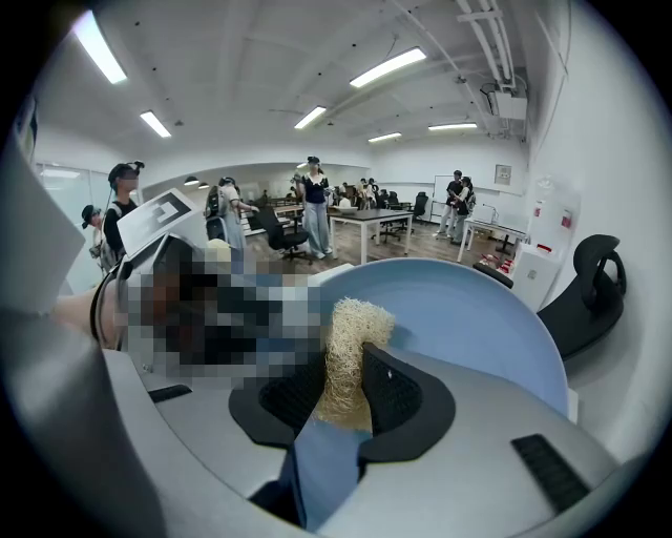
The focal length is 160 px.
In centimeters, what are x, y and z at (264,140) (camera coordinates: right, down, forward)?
(-228.8, -367.2, 351.0)

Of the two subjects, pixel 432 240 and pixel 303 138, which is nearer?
pixel 432 240

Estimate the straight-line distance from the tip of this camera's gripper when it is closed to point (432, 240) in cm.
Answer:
409.9

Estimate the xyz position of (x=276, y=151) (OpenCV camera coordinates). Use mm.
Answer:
(-2015, -3490, 3892)

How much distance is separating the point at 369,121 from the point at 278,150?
2.963 meters

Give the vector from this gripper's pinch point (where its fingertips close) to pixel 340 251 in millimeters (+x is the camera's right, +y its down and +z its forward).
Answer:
(-61, -384, 2899)

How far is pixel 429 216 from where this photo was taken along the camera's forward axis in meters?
5.056

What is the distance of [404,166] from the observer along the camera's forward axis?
4998mm

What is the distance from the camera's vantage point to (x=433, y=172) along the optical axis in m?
4.401

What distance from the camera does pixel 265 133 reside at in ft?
11.235

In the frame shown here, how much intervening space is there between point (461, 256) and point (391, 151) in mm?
4984

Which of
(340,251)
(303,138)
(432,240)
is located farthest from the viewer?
(303,138)

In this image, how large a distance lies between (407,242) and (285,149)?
14.724 ft

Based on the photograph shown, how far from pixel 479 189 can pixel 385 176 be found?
3.450m

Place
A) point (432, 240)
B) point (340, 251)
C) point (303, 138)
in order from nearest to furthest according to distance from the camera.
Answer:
point (340, 251) → point (432, 240) → point (303, 138)

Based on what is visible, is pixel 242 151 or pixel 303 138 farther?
pixel 303 138

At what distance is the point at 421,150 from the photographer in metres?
4.342

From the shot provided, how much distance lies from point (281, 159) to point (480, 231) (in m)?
6.326

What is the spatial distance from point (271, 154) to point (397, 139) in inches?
173.74

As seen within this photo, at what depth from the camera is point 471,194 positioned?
280.0cm

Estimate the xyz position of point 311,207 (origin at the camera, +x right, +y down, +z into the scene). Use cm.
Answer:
(-53.2, -99.2, 243.8)

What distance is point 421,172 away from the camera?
15.346 ft

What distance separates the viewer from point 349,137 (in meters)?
4.866

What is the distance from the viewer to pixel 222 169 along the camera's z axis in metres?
3.399

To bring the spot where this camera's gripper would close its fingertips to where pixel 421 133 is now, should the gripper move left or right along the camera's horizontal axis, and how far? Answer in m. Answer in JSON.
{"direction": "right", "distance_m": 2.551}
